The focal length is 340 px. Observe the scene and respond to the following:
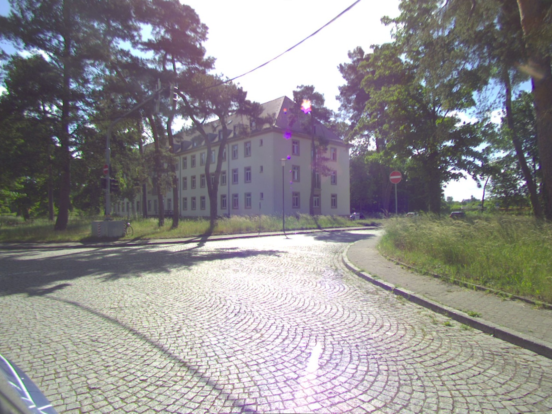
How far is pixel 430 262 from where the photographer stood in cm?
840

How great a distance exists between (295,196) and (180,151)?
83.9 feet

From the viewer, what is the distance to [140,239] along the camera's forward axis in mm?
19975

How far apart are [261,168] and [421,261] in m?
38.1

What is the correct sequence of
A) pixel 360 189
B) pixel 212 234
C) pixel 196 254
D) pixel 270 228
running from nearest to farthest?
pixel 196 254 < pixel 212 234 < pixel 270 228 < pixel 360 189

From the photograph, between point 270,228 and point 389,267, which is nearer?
point 389,267

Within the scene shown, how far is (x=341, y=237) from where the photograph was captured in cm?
2192

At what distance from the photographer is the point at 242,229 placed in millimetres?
24777

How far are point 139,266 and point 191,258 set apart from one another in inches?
79.1

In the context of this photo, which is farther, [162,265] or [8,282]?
[162,265]

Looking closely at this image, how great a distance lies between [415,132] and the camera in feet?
56.7

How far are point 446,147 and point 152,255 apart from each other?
597 inches

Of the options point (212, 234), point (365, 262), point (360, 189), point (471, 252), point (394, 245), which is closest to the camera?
point (471, 252)

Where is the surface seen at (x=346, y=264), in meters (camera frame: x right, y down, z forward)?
(2.14, 1.67, 10.24)

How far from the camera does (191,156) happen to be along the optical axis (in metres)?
59.0

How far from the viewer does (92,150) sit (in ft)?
78.8

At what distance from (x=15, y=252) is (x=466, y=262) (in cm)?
1781

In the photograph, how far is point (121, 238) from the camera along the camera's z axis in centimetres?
2005

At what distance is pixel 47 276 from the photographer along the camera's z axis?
8.88 m

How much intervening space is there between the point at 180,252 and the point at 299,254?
16.3 feet

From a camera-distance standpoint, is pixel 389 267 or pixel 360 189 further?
pixel 360 189

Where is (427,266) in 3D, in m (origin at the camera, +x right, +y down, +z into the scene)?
(3.73, 1.44, 8.35)

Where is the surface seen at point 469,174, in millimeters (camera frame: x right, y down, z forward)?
(10495, -1747, 18296)
